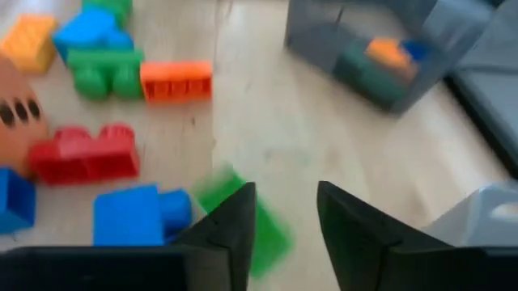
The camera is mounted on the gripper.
Query: To line the blue block at (17, 189) up horizontally with the green block at (105, 69) in the image, which way should it not slide, left or right?
Result: left
Query: Which way would a fan aimed from the green block at (105, 69) at the blue block at (17, 189) push the air, right or left as seen by the camera?
Result: left
